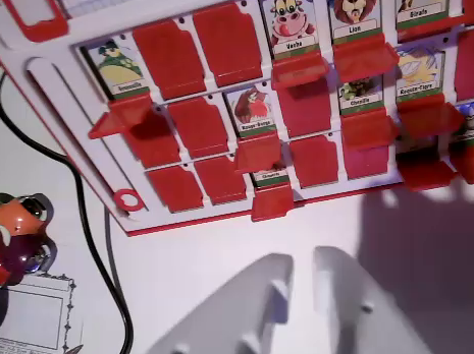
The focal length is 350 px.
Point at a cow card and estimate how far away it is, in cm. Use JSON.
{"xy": [287, 11], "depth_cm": 17.2}
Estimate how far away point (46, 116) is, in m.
0.20
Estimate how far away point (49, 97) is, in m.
0.19
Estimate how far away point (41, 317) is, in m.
0.28
